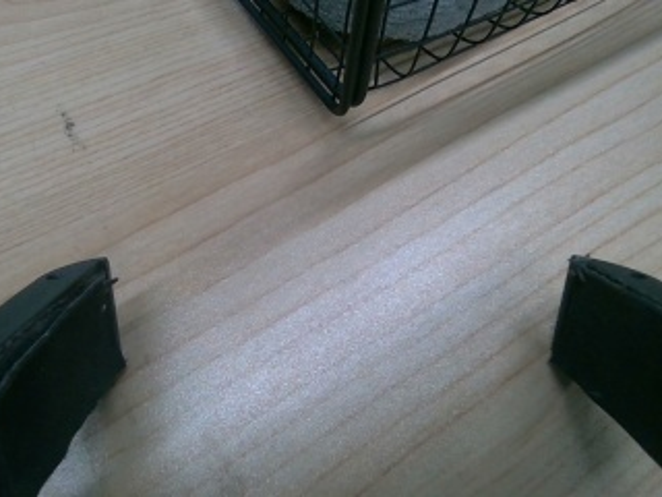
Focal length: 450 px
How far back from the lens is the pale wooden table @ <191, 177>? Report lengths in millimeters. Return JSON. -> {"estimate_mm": 116}
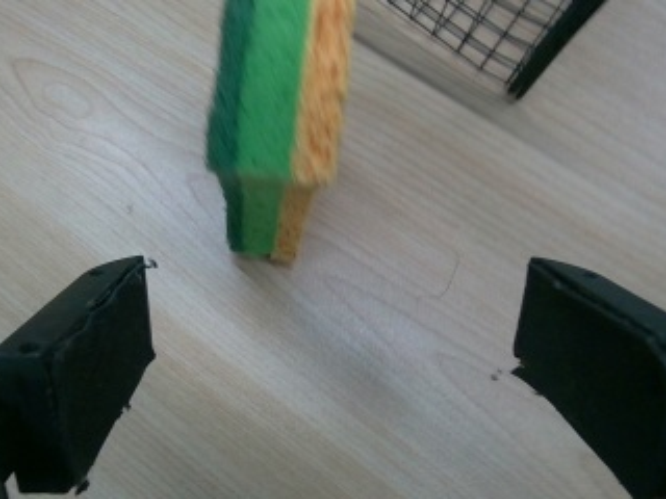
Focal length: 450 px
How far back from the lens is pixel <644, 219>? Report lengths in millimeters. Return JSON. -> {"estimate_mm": 196}
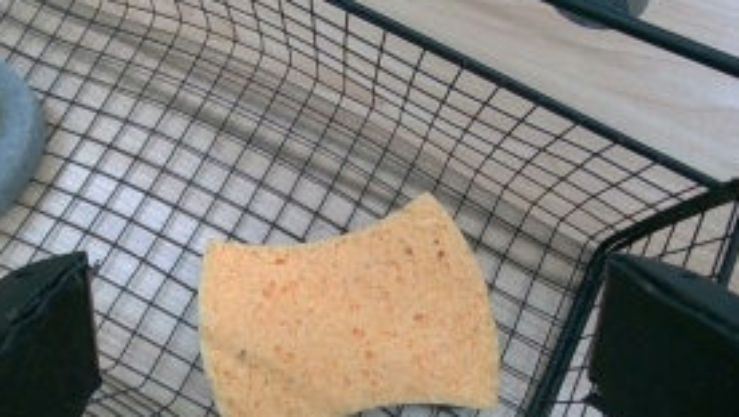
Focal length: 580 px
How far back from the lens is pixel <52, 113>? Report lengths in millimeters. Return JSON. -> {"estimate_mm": 238}
